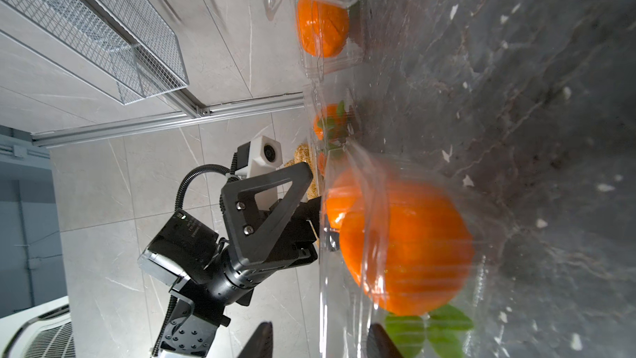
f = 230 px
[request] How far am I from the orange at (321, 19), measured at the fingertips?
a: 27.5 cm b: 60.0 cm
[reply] a
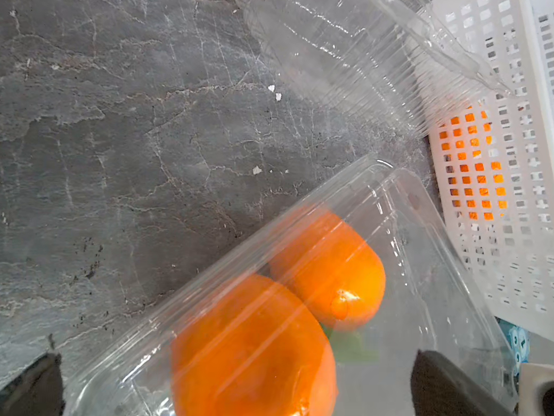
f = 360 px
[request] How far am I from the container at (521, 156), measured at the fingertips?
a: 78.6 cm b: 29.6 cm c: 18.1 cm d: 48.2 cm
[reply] b
